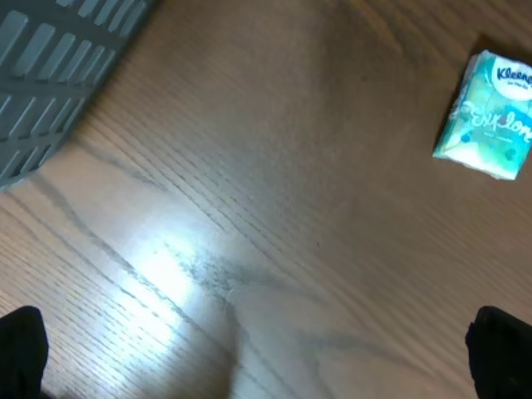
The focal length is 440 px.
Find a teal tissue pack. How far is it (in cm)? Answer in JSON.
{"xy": [508, 89], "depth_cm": 28.0}
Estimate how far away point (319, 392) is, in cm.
34.2
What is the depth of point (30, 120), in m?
0.243
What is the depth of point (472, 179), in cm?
31.7
